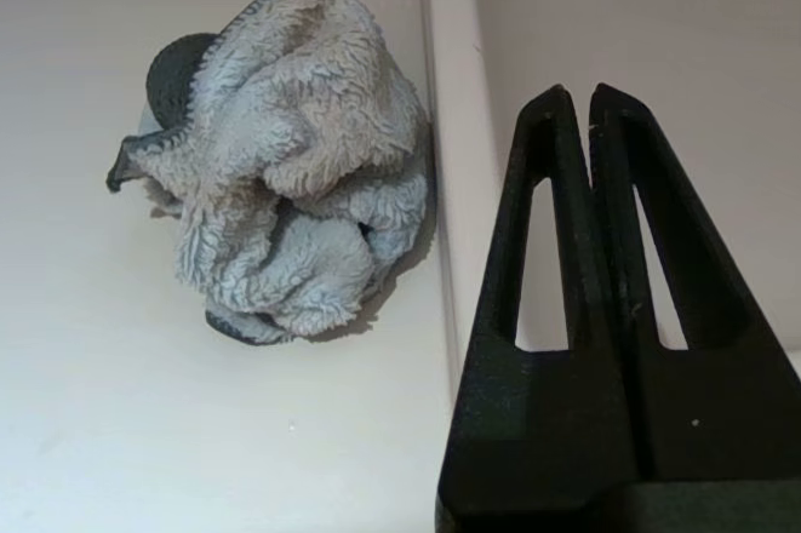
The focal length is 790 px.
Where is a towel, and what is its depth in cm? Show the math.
Pixel: (281, 158)
Endpoints: (190, 79), (398, 263)
Size in pixels = √((398 − 190)² + (263 − 79)²) = 278 px
Physical size ≈ 8.1 cm
Distance from the camera = focal length × physical size / size in pixels = 790 × 8.1 / 278 = 23.0 cm
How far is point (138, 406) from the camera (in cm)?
23.8
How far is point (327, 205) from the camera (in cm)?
22.8
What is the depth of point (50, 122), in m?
0.317
